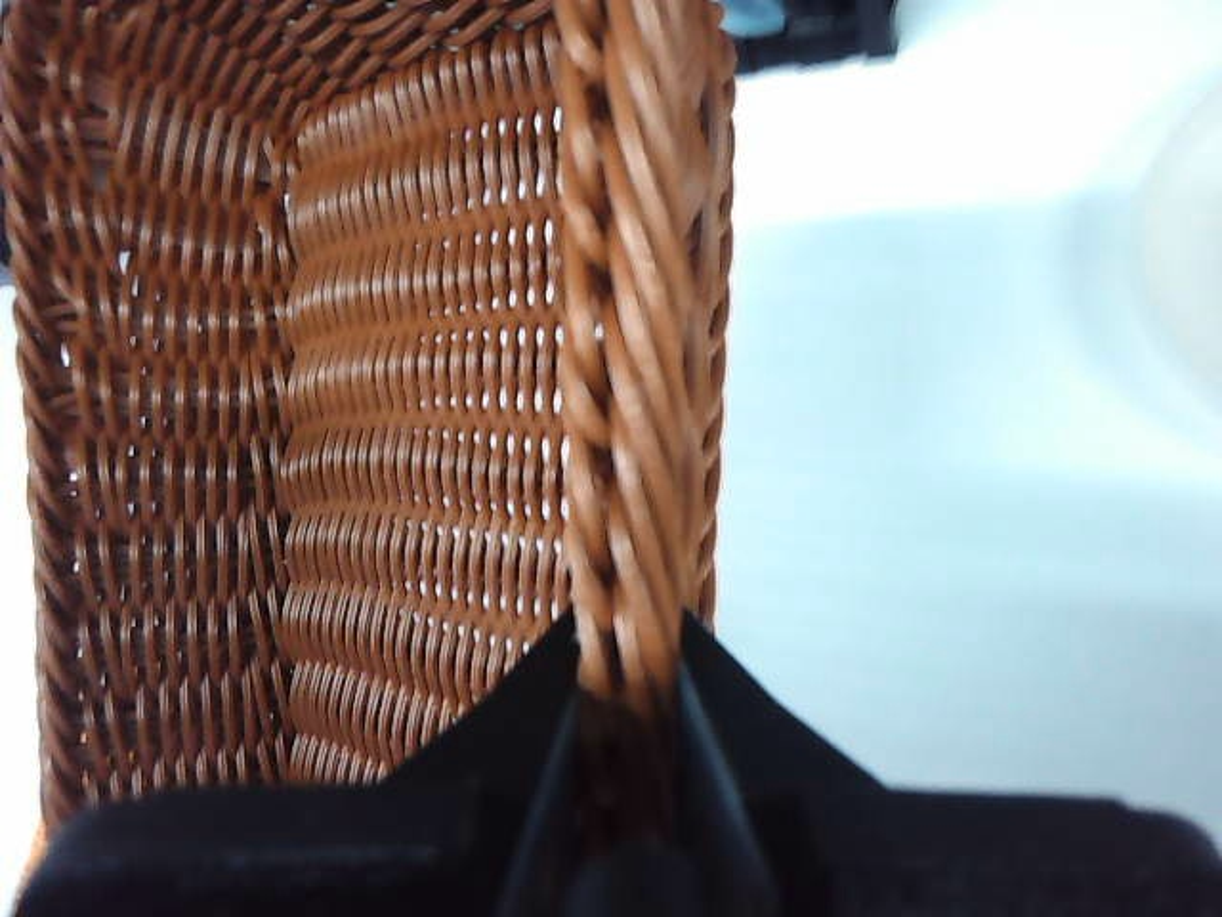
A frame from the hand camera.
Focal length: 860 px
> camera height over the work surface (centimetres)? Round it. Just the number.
33
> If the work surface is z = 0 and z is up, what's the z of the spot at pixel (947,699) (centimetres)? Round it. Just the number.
0
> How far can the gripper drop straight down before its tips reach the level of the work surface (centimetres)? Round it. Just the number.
22
